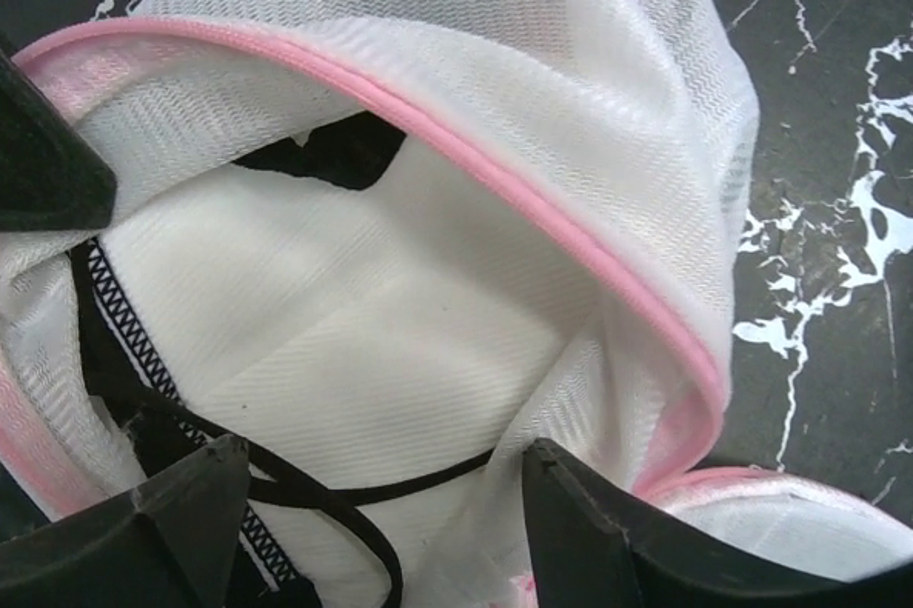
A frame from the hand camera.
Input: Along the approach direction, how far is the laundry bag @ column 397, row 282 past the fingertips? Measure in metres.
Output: 0.032 metres from the fingertips.
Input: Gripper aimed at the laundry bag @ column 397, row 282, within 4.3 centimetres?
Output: yes
